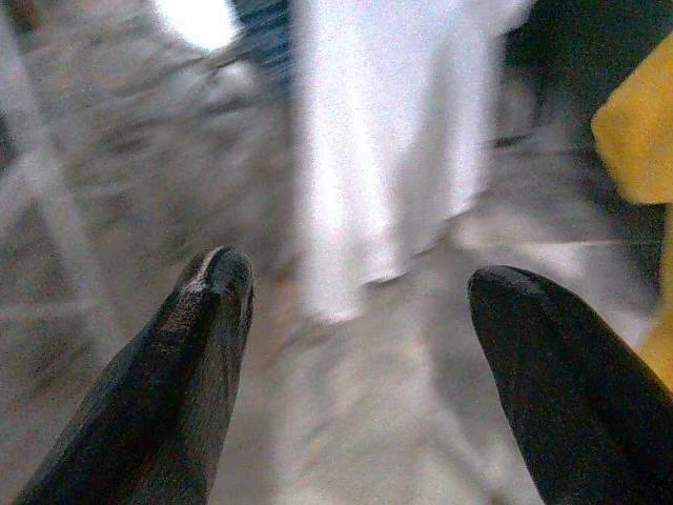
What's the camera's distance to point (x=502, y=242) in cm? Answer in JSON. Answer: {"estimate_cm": 91.4}
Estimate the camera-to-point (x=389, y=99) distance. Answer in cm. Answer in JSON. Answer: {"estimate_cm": 50.2}
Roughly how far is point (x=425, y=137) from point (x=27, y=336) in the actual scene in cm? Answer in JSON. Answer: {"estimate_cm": 90.9}
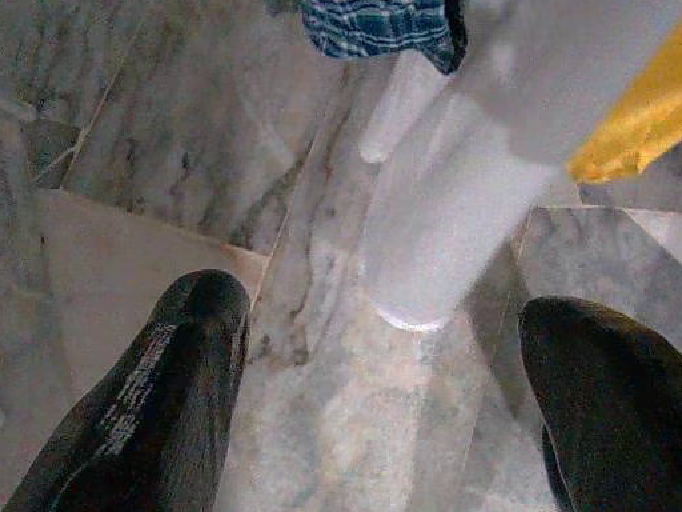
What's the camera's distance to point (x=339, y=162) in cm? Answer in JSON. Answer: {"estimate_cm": 73.6}
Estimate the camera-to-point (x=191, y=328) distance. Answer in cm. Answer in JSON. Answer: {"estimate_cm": 7.4}
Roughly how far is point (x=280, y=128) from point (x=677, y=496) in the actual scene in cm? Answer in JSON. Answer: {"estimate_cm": 73.1}
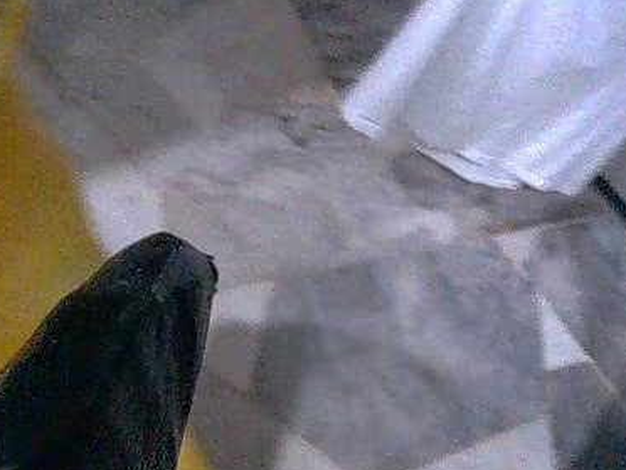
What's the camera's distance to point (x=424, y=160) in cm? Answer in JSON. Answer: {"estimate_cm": 115.4}
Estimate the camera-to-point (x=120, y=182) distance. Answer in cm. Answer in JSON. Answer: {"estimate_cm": 92.9}
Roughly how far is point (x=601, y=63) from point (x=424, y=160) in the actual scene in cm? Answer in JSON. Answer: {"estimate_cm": 38.0}
